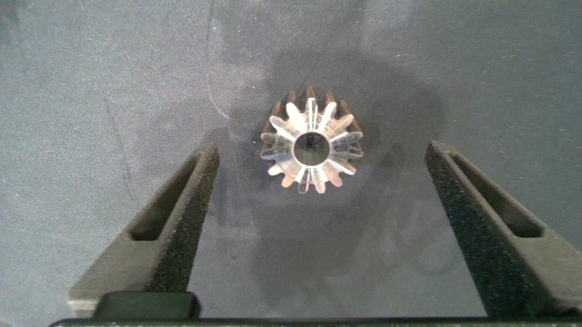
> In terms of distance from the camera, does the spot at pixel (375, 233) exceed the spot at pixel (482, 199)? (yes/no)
Yes.
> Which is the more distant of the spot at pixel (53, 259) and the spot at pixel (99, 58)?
The spot at pixel (53, 259), I'd say.
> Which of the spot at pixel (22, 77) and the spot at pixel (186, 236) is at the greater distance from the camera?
My answer is the spot at pixel (22, 77).
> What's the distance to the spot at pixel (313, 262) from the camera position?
It's roughly 180 millimeters from the lens.
